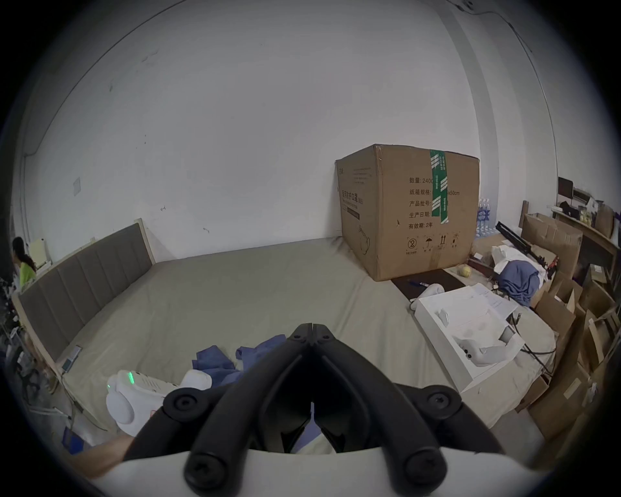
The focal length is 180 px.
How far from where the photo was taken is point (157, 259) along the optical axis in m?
1.175

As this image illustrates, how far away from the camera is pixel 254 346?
1.431ft

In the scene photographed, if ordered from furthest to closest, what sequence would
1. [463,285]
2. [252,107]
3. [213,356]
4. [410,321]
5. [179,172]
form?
[179,172] > [252,107] > [463,285] > [410,321] > [213,356]

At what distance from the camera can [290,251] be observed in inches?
41.41

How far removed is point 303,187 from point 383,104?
2.702 ft

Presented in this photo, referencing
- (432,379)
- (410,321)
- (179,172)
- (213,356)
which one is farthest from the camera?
(179,172)

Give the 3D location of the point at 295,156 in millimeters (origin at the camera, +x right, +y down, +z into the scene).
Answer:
(-93, -571, 1044)

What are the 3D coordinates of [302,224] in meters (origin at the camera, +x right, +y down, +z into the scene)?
(-0.050, -0.162, 1.199)

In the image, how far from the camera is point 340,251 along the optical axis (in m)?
0.980

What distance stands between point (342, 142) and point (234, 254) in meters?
0.982

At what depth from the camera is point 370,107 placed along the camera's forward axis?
945 mm

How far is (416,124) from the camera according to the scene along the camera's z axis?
3.233 feet

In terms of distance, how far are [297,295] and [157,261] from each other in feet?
4.365

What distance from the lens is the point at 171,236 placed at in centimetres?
113.2

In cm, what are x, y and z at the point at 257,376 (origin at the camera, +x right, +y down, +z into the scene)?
(-2.1, 5.0, 6.0)

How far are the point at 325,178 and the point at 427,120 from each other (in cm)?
93.4

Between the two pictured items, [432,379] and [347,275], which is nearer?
[432,379]

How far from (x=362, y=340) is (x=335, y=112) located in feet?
4.000

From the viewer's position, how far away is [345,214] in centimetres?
105.1

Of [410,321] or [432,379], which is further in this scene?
[410,321]

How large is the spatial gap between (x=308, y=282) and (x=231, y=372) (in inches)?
17.65

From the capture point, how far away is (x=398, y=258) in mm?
646

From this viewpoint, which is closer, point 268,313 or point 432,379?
point 432,379
